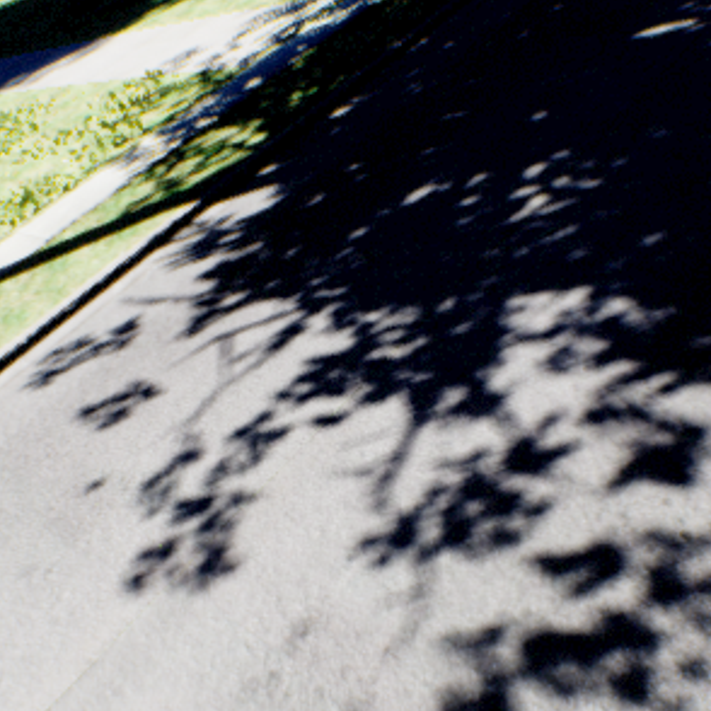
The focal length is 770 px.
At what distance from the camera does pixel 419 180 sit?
8190 mm

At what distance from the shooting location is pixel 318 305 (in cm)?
694

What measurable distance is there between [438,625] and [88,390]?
454 cm

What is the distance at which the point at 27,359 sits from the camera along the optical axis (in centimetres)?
823

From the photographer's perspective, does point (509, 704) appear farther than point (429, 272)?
No

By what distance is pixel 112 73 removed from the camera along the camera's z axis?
59.1 ft

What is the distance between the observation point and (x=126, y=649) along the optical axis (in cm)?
453

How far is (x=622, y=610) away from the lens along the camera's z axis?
3688 millimetres

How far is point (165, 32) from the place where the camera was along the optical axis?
765 inches

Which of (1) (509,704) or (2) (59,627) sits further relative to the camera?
(2) (59,627)

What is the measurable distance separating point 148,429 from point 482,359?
2.80 meters

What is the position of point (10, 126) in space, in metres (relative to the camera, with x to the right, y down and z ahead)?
(-7.69, -4.98, 17.66)

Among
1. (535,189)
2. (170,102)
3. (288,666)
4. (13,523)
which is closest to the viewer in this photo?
(288,666)

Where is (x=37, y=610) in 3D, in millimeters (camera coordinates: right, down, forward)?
(-2179, 1756, 5081)

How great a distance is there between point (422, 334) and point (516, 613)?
2643 mm

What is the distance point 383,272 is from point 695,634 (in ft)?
14.0

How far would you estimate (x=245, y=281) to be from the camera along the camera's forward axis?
781 cm

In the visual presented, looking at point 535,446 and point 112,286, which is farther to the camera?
point 112,286

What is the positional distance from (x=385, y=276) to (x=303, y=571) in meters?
3.13

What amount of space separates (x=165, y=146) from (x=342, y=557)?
9.01 metres

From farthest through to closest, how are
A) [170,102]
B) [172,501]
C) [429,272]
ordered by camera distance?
[170,102]
[429,272]
[172,501]

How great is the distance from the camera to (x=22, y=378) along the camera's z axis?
26.0 feet

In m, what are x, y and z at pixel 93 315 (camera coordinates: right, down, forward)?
(-2.88, -0.40, 8.50)
